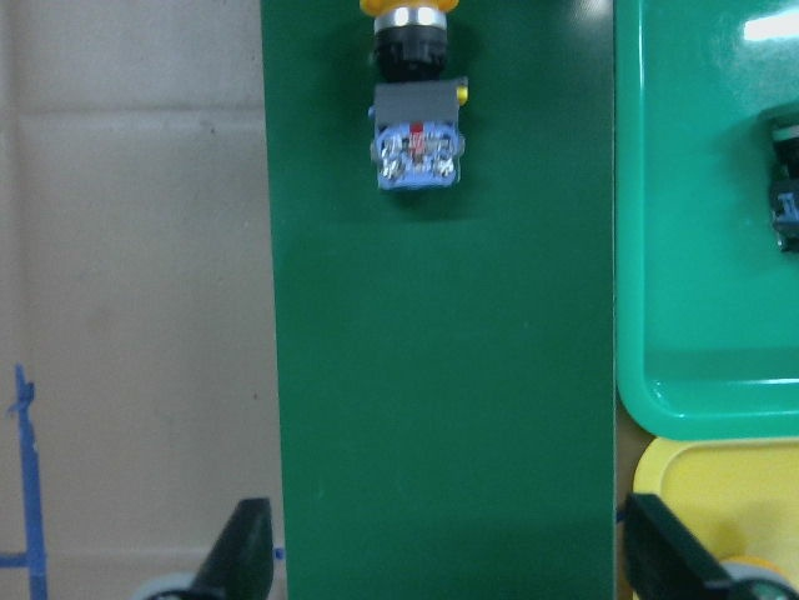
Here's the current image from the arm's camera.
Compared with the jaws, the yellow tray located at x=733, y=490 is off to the right.
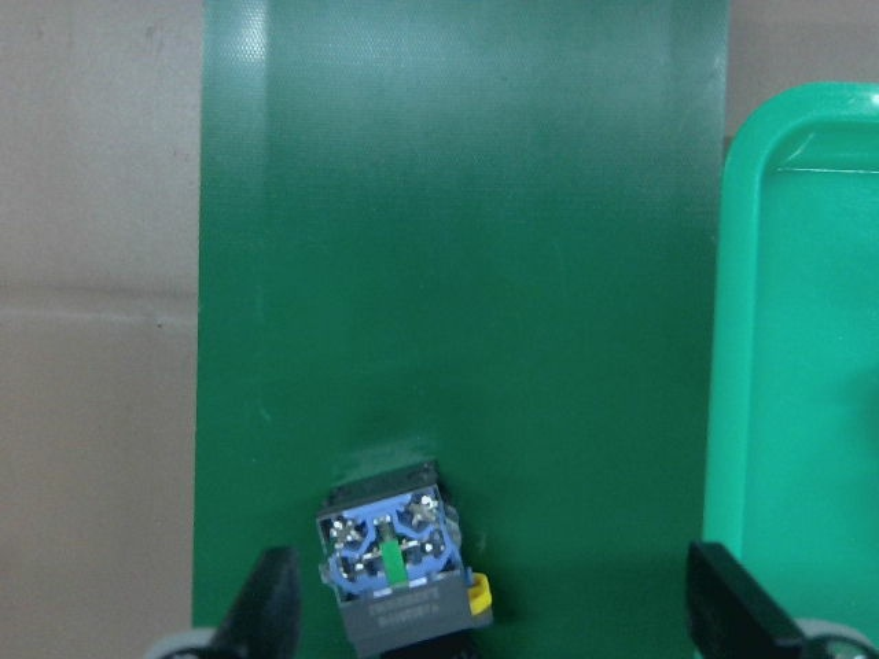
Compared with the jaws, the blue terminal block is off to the left.
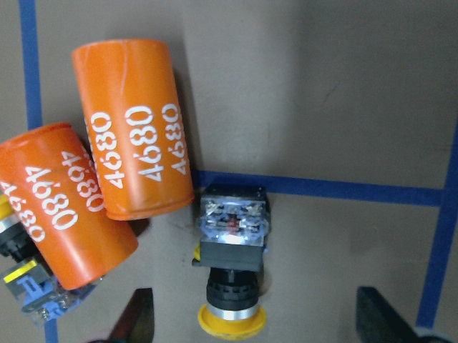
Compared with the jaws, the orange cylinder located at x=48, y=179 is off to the left.
